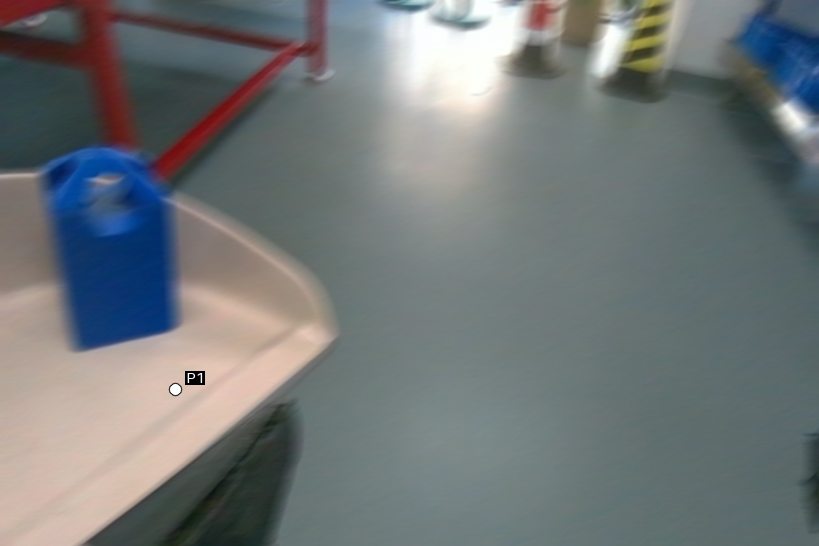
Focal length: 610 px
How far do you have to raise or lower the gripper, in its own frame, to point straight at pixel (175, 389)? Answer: Down by 129 mm.
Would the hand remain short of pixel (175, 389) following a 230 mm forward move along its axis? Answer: No.
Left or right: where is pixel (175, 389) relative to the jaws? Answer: Left.
